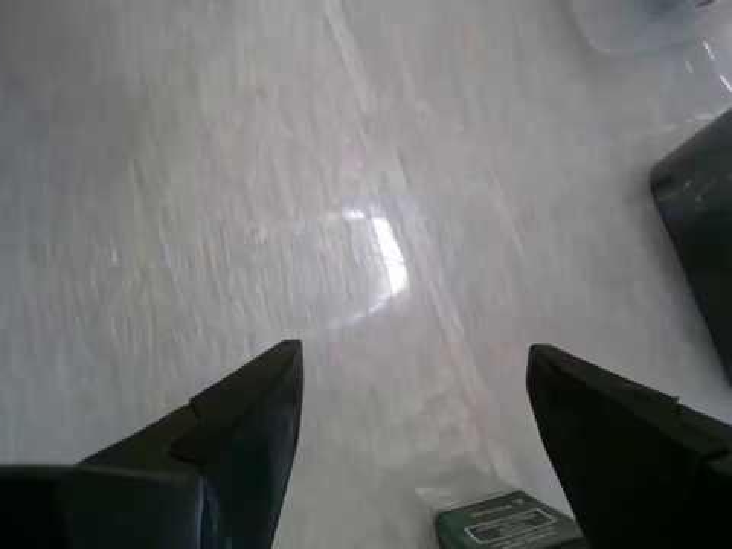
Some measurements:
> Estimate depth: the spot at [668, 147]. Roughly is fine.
Depth: 0.36 m.
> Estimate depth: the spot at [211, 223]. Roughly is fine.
Depth: 0.29 m.
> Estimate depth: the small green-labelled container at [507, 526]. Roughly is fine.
Depth: 0.24 m.
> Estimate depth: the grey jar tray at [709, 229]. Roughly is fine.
Depth: 0.31 m.
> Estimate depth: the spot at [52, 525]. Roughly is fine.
Depth: 0.04 m.
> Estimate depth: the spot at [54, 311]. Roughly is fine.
Depth: 0.27 m.
